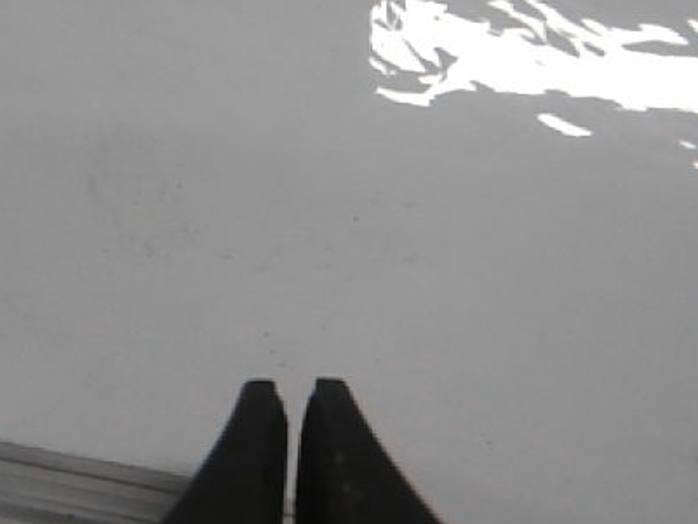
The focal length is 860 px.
Q: the depth at the spot at pixel (4, 389)?
A: 16 centimetres.
Q: Depth estimate for the spot at pixel (373, 490), please.
A: 9 centimetres.
Q: the spot at pixel (613, 418) further from lens than the spot at pixel (178, 512)
A: Yes.
